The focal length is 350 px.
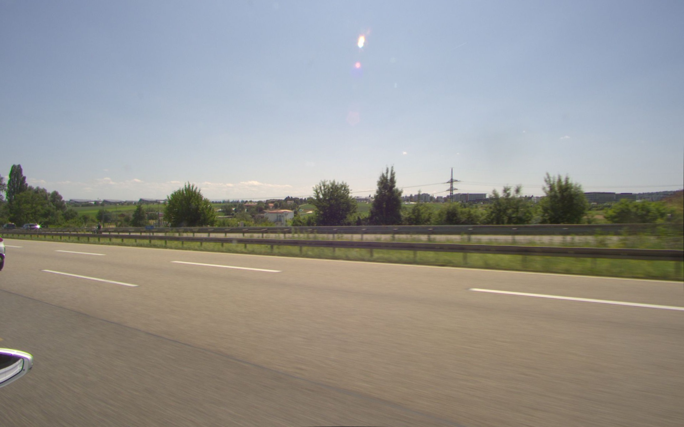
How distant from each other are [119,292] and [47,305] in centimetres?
136

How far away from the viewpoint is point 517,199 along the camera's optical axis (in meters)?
30.3

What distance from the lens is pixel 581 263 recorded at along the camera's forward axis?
11.5 metres

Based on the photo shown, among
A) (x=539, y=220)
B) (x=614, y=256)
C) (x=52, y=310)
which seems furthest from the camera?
(x=539, y=220)

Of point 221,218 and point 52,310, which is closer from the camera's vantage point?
point 52,310

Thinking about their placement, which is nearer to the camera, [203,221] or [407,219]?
[407,219]

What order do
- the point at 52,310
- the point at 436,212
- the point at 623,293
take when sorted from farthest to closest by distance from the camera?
the point at 436,212
the point at 623,293
the point at 52,310

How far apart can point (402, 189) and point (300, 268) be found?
25.2 metres

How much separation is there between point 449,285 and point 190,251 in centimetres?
1541

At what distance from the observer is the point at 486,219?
31449 millimetres

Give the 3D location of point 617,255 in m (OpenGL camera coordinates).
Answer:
(8.28, -1.04, -10.52)

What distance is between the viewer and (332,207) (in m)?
40.1

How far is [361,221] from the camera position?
37.0 metres

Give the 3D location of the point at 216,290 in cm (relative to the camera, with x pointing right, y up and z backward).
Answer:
(-286, -155, -792)

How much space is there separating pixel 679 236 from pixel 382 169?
25.3 metres

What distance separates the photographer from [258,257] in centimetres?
1636

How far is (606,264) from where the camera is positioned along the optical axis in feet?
37.1

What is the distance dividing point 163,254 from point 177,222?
43.7 meters

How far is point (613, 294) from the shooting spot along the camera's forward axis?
7799mm

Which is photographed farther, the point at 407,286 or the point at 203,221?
the point at 203,221

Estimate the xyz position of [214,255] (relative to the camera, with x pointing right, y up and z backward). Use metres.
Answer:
(-6.30, -1.68, -17.24)

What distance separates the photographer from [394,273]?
1101 cm

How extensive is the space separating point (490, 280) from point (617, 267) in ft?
15.4
